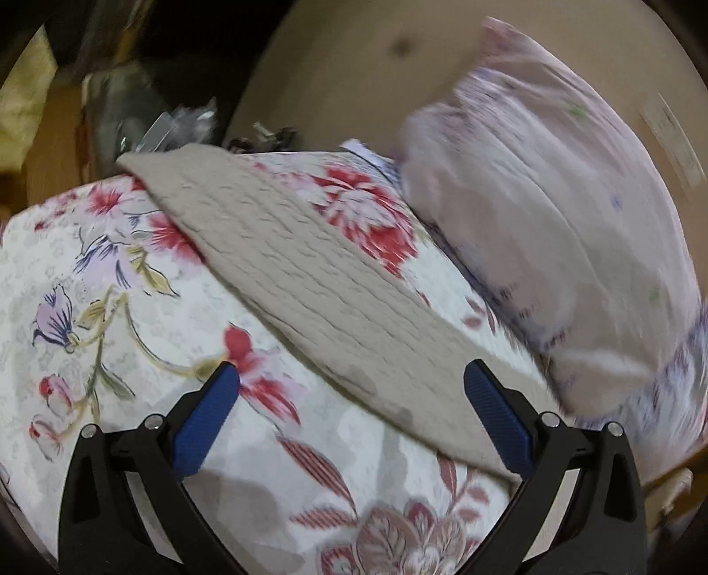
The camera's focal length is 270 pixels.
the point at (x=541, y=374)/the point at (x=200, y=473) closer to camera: the point at (x=200, y=473)
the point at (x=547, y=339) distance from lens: 27.8 cm
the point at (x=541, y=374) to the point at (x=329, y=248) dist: 31.9 cm
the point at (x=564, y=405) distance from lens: 29.8 cm
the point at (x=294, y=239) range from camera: 17.5 cm
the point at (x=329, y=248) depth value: 19.0 cm
